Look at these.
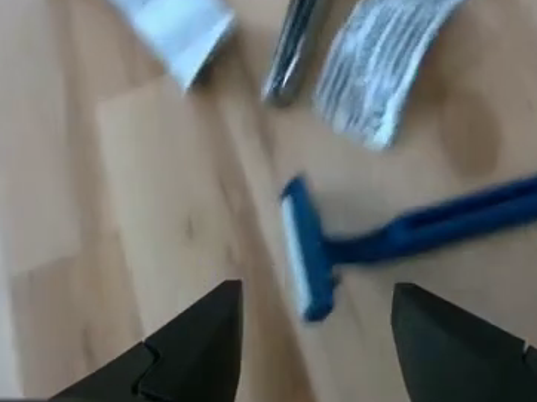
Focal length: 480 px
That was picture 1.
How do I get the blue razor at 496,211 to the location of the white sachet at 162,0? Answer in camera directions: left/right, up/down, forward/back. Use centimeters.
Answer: Left: 9.5 centimetres, then up: 7.7 centimetres, then forward: 5.2 centimetres.
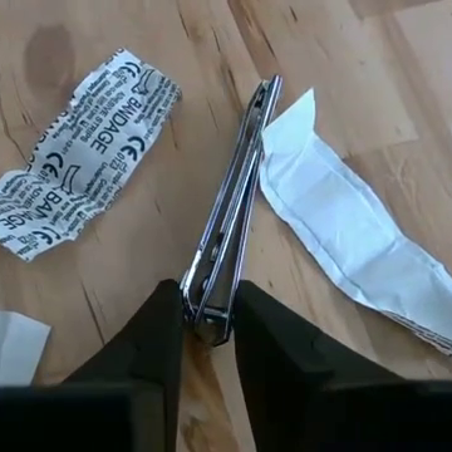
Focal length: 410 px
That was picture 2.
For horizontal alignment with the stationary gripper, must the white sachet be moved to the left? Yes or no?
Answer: Yes.
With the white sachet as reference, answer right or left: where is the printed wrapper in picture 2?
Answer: Left.
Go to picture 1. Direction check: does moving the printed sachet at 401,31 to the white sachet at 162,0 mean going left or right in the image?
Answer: Left.
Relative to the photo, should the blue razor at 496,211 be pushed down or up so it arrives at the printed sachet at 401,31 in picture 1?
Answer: Up.
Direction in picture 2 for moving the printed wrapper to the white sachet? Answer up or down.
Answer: Down.
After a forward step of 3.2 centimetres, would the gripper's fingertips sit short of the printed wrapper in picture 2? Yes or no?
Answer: No.
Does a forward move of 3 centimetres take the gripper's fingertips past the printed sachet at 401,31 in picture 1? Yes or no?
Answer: No.
